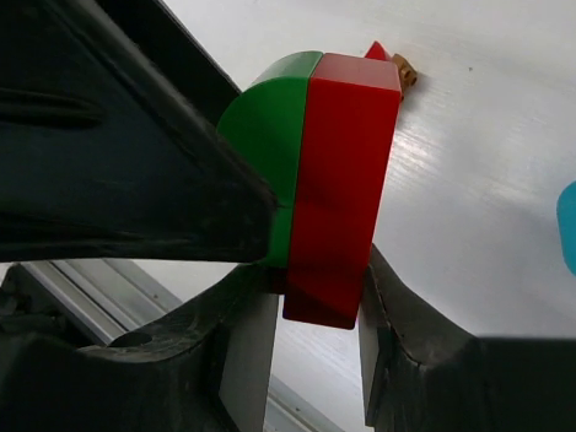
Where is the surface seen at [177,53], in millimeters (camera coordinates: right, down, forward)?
(-32, -47, 141)

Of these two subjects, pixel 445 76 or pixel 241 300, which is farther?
pixel 445 76

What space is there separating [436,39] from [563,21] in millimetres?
86

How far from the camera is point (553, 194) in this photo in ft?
0.98

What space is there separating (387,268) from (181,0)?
0.44 metres

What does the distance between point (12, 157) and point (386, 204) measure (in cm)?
30.0

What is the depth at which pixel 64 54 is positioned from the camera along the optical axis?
75 millimetres

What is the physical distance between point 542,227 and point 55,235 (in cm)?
29.9

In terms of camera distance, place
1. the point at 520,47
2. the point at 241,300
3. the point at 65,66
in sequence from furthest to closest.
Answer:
the point at 520,47 → the point at 241,300 → the point at 65,66

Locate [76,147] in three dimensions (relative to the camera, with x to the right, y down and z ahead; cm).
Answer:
(-3.4, -1.1, 8.0)

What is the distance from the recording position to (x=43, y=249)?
0.08m

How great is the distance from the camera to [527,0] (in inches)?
12.25

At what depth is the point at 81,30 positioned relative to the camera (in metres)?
0.07

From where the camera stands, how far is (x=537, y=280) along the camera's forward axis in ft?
0.99

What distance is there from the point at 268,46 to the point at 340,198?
343 millimetres

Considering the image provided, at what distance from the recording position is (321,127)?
100 mm

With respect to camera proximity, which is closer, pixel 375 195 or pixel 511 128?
pixel 375 195

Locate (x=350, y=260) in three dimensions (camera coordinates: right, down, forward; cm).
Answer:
(1.5, 1.1, 11.6)

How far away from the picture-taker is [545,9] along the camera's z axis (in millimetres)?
305

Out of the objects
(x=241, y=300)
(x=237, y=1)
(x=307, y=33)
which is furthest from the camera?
(x=237, y=1)

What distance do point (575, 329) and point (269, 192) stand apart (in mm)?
282

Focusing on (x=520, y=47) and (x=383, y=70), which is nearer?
(x=383, y=70)

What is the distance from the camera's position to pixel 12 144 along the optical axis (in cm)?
7.9
